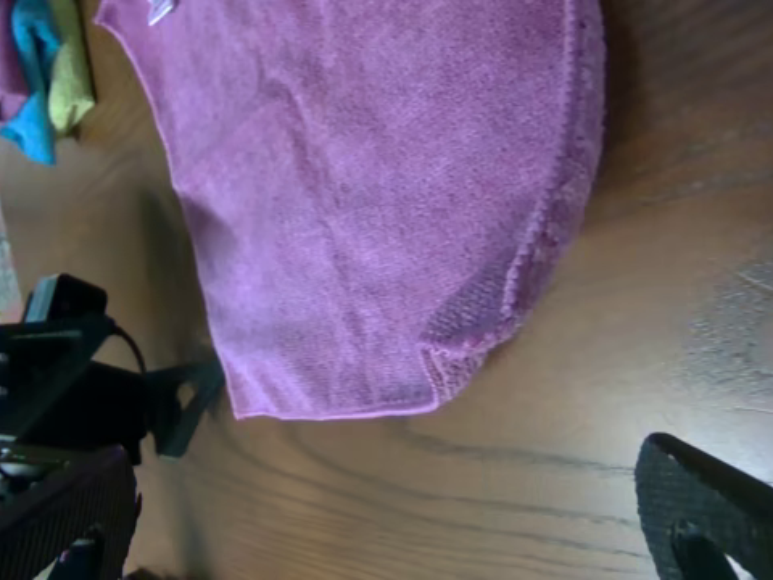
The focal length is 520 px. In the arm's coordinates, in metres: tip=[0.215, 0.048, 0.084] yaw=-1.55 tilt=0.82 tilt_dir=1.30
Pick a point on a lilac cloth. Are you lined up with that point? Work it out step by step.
Lilac cloth: pixel (380, 126)
Where the gripper would land if lowered vertically: (602, 354)
Offset right in the picture: about -0.096 m
Offset up in the picture: about 0.074 m
Picture right, in the arm's axes = (cos(yaw), sin(yaw)) = (cos(-1.55), sin(-1.55)) = (0.021, -1.000)
Picture up, in the arm's axes = (-sin(yaw), cos(yaw)) = (1.000, 0.021)
Move = offset right * picture right + offset up * picture up = -0.096 * (0.021, -1.000) + 0.074 * (1.000, 0.021) = (0.072, 0.098) m
Goal = tip + move = (0.215, 0.048) + (0.072, 0.098) = (0.287, 0.146) m
Distance to move = sqrt(0.072^2 + 0.098^2) = 0.122 m
Lined up (within 0.02 m)? 0.122 >= 0.02, so no
